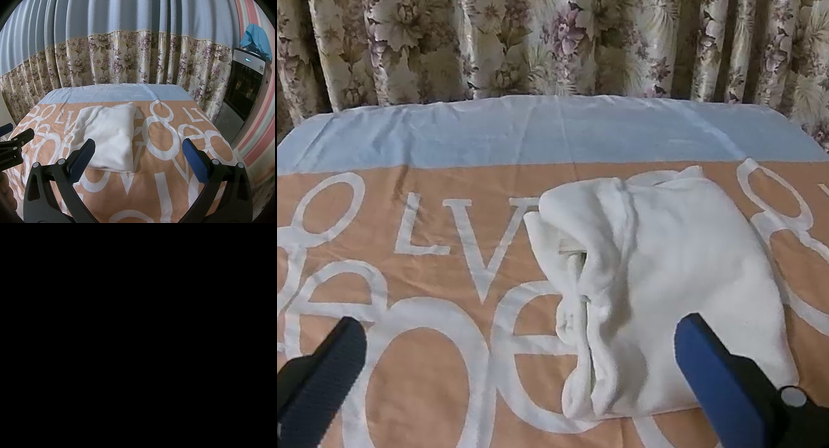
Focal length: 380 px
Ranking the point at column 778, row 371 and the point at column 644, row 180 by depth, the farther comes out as the point at column 644, row 180.
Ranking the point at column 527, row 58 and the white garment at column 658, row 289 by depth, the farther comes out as the point at column 527, row 58.
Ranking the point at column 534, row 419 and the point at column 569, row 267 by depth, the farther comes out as the point at column 569, row 267.
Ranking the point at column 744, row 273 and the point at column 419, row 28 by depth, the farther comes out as the point at column 419, row 28.
